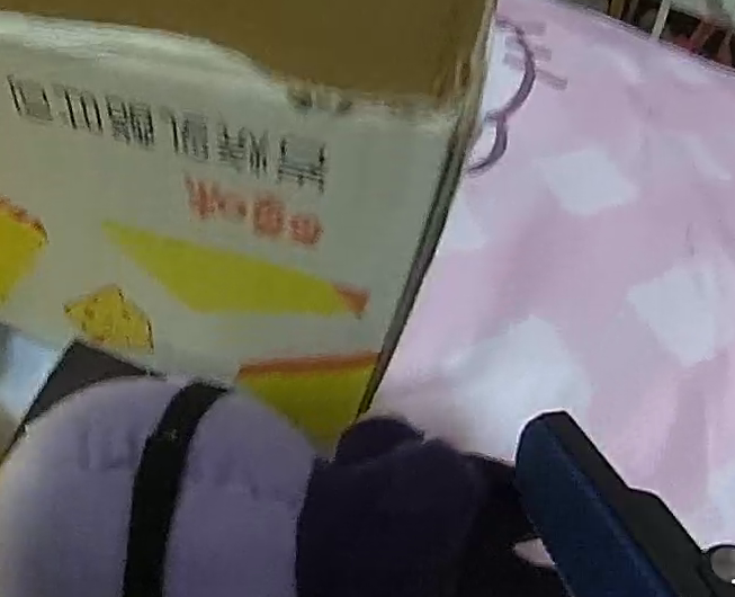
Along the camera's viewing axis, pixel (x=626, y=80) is 31.2 cm out.
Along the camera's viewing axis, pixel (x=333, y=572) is 10.2 cm out.
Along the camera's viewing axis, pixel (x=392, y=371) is 20.2 cm out.
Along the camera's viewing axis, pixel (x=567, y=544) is 9.6 cm out.
